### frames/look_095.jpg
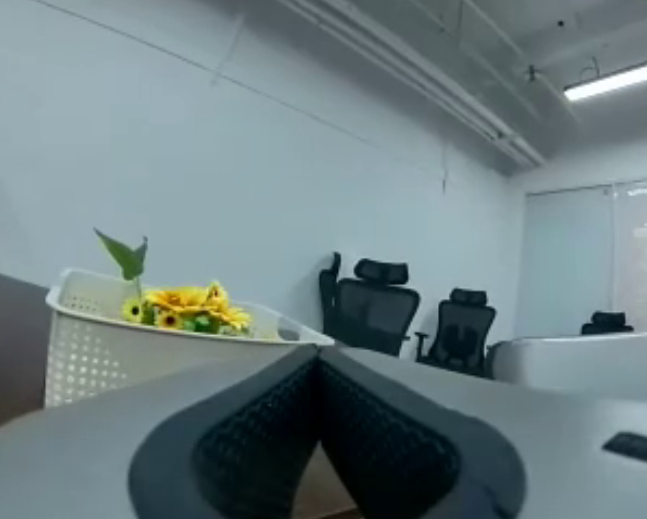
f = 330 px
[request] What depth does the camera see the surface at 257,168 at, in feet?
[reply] 6.9 ft.
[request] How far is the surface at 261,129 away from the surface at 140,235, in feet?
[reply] 3.5 ft.
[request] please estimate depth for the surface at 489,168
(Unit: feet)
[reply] 11.7 ft.
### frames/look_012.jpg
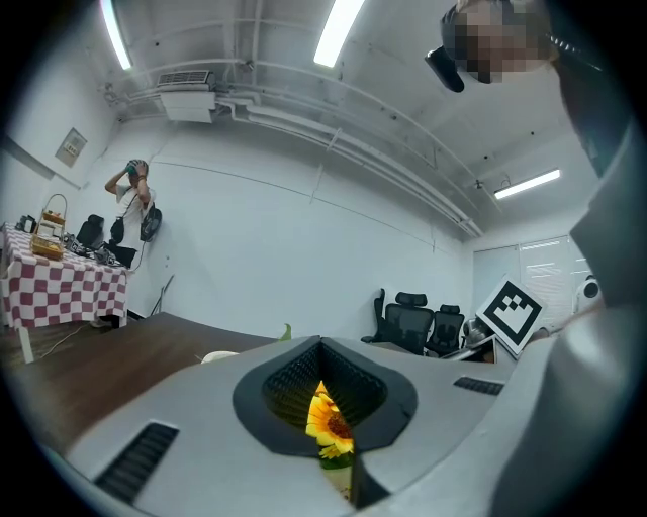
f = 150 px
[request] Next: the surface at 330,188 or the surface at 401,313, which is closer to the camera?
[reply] The surface at 401,313.
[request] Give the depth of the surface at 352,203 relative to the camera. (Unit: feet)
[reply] 6.7 ft.
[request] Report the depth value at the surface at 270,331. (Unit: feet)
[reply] 5.1 ft.
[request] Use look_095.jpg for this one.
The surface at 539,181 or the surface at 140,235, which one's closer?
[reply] The surface at 140,235.
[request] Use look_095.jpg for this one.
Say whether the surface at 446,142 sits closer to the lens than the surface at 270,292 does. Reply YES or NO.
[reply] NO.
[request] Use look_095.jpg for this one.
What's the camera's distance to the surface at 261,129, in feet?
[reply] 6.9 ft.
